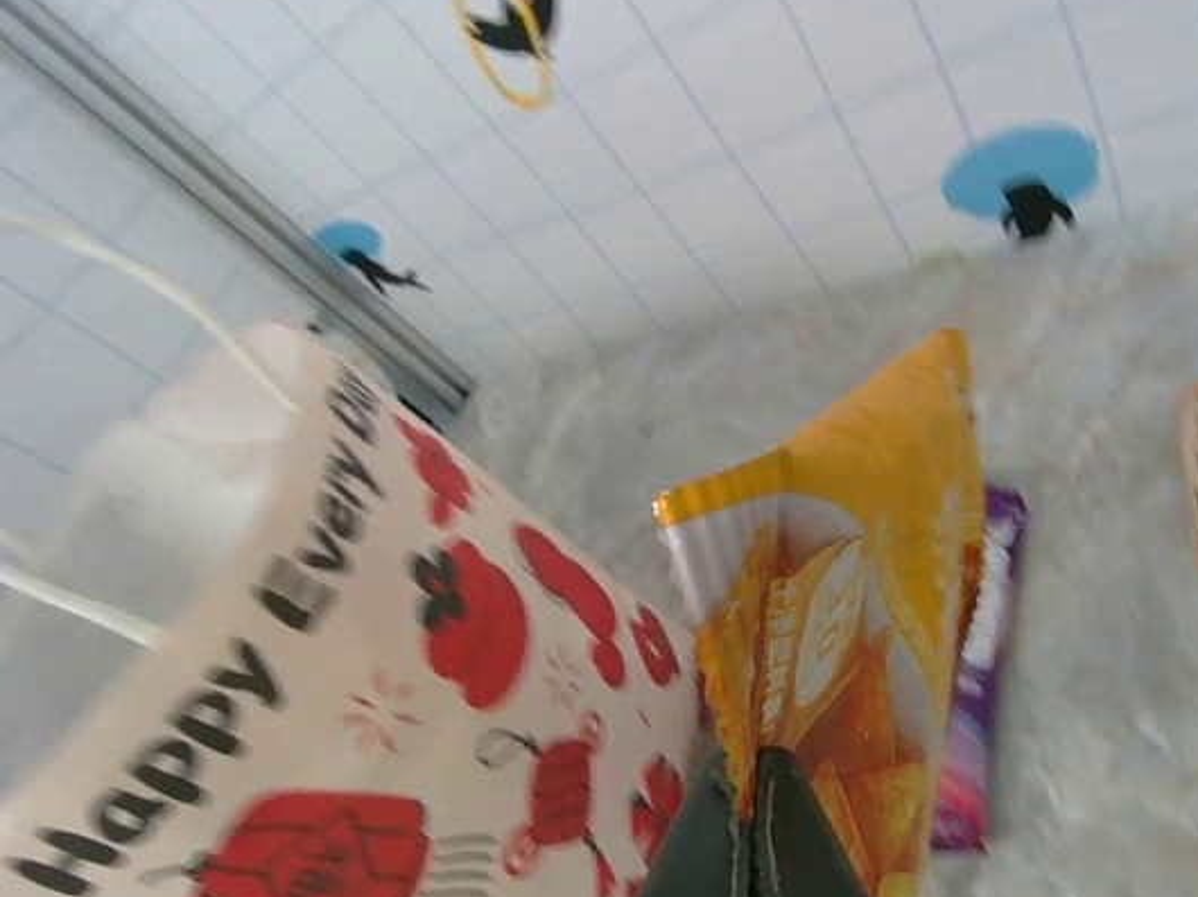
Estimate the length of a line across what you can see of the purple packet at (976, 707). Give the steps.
True size ≈ 15.5 cm
Opposite edges: (956, 851), (1009, 489)
Size in the image = √((1009 - 956)² + (851 - 489)²) = 366 px
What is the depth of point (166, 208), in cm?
68.3
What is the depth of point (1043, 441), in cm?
42.4
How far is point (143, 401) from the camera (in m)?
0.66
